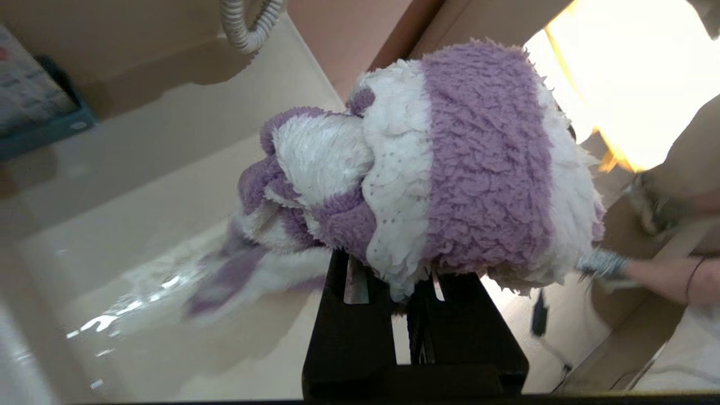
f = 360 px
Query: Tell which is farther away: the spot at [358, 62] or the spot at [210, 324].
A. the spot at [210, 324]
B. the spot at [358, 62]
Result: B.
Query: Find the depth of the spot at [188, 288].
A. 68.5 cm
B. 38.0 cm
Result: B.
Query: Under 60 cm from the camera, the spot at [220, 322]?
A. Yes
B. No
Result: A.
Query: what's the real distance the spot at [220, 322] to the spot at [210, 324]
Result: 1.0 cm
